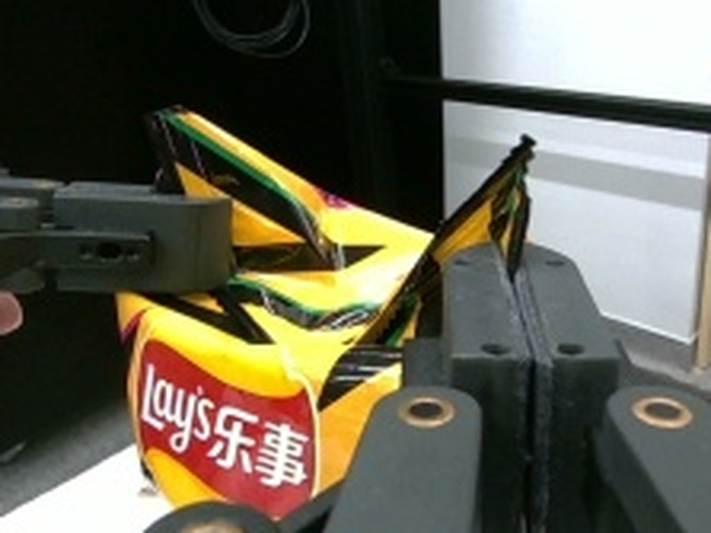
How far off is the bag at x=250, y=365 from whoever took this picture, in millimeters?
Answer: 163 millimeters
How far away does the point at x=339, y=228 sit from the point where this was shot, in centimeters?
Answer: 19.7 centimeters
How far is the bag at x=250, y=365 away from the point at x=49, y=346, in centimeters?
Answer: 153.5 centimeters
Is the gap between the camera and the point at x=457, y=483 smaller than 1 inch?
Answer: no
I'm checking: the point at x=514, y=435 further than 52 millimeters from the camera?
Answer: yes
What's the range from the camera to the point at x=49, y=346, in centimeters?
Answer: 156.2 centimeters
